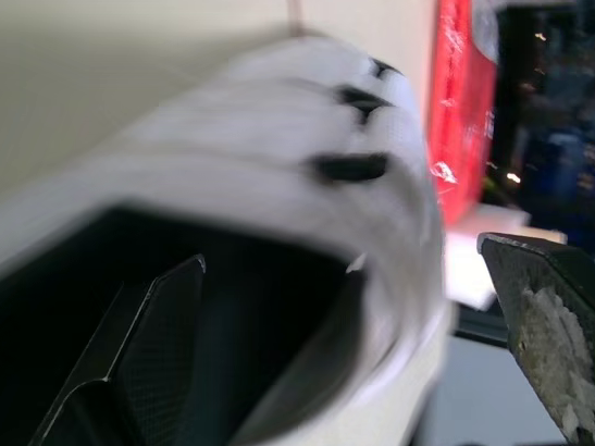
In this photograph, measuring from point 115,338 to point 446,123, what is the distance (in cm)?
28.3

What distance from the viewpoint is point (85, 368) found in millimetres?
60

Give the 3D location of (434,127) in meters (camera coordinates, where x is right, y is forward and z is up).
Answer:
(0.098, 0.300, 0.068)

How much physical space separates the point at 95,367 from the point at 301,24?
129 mm

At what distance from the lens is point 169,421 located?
7.2 cm

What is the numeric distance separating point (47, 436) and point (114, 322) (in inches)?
0.72

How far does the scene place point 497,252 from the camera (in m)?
0.094

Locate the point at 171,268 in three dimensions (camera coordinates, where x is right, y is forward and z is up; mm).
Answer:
(-28, 94, -10)

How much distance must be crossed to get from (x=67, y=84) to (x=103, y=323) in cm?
4.8

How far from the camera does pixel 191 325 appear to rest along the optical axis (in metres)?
0.087

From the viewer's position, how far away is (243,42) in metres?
0.123

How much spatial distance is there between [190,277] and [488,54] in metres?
0.343

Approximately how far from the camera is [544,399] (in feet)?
0.248

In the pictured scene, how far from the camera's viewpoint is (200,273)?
98mm

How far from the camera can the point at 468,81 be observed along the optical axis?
12.24 inches

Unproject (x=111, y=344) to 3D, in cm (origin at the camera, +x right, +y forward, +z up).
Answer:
(-2.8, 6.4, -1.8)

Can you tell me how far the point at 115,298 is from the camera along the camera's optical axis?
0.239 feet
